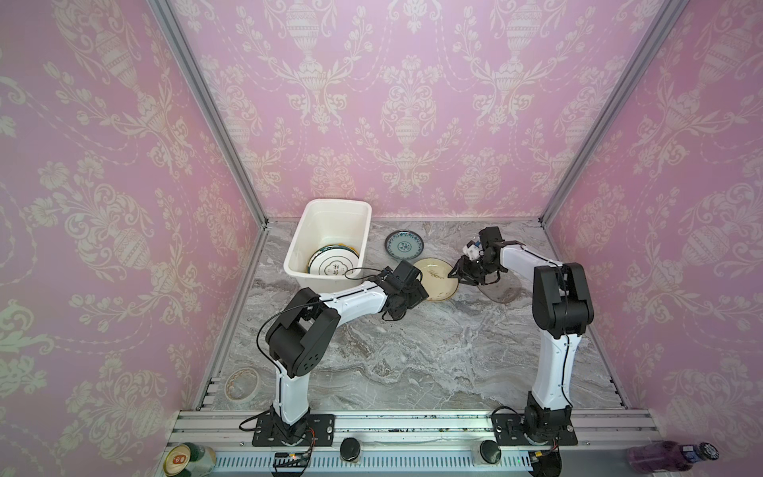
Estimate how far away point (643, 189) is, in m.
0.801
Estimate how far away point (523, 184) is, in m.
1.133
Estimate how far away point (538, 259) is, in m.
0.653
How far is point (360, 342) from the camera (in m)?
0.906
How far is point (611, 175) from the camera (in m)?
0.925
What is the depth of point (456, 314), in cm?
97.1
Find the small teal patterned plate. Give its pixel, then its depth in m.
(401, 244), 1.151 m
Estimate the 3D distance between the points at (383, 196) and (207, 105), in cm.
63.4
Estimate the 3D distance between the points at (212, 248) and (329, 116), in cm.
56.3
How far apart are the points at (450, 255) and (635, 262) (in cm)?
54.4
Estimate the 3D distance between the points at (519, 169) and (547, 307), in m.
0.678
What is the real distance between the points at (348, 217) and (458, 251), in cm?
43.5
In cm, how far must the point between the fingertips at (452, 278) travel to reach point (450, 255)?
12.6
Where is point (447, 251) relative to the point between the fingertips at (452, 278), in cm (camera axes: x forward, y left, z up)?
10.8, -0.5, 9.1
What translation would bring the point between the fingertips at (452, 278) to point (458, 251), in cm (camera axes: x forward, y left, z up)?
10.4, -4.7, 9.1
